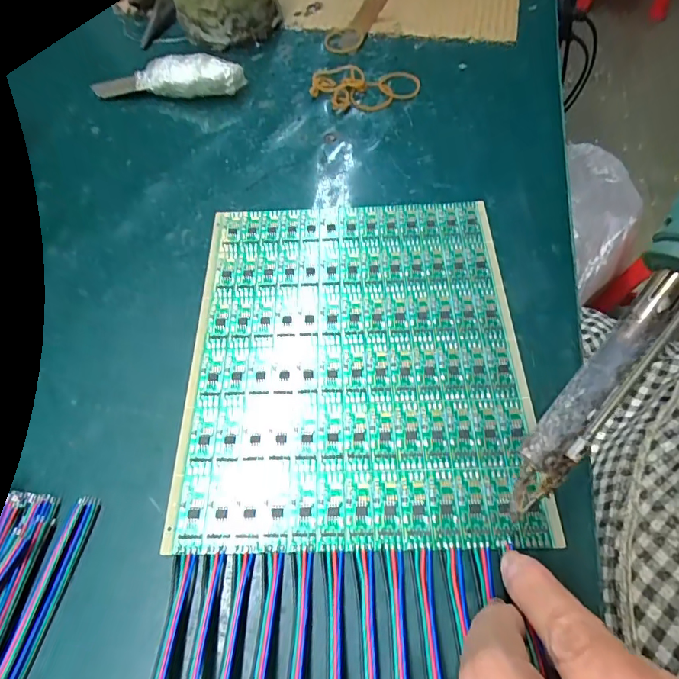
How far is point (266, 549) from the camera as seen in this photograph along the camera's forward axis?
18.8 centimetres

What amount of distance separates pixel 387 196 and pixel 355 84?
112 millimetres

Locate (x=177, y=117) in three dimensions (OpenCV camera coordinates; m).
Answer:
(-0.122, -0.166, 0.340)

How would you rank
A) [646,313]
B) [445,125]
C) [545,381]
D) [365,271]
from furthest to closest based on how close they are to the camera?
[445,125], [365,271], [545,381], [646,313]

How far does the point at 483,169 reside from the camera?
0.972 ft

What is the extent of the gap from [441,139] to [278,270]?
156 mm

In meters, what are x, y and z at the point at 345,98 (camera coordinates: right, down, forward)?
(0.005, -0.181, 0.339)

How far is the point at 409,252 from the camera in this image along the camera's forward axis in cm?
26.4

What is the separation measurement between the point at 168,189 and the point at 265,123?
8.8cm

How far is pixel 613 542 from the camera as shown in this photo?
231 mm

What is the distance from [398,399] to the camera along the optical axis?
0.717ft

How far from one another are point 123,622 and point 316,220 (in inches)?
8.75

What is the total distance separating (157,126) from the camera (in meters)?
0.333

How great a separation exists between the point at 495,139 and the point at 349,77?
118 millimetres

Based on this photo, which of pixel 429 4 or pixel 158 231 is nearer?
pixel 158 231

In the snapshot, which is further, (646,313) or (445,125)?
(445,125)

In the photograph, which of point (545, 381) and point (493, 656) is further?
point (545, 381)

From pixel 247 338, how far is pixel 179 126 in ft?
0.639

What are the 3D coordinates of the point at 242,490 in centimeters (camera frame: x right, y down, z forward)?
(-4.3, 6.6, 20.0)

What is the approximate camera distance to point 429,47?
1.204 ft

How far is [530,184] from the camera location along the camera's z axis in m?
0.289

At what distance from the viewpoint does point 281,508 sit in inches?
7.71

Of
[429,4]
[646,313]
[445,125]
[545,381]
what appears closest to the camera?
[646,313]
